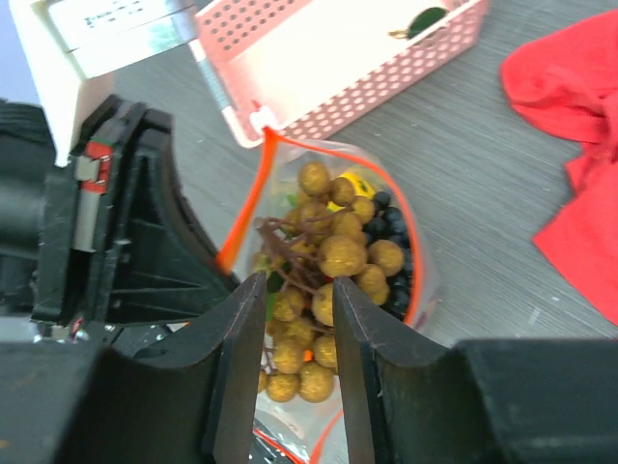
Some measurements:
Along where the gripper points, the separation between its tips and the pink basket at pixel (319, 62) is 40 centimetres.
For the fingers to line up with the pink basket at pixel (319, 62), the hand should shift 2 centimetres to the right.
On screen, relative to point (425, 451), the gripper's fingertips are higher.
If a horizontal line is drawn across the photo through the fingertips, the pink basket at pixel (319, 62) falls above it.
